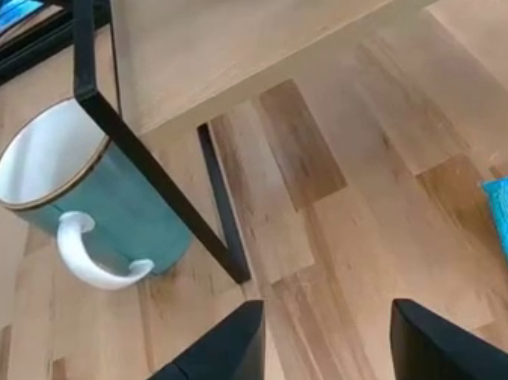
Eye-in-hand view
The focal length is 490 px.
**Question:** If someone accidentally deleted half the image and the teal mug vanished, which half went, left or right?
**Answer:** left

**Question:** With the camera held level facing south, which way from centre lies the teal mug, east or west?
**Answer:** east

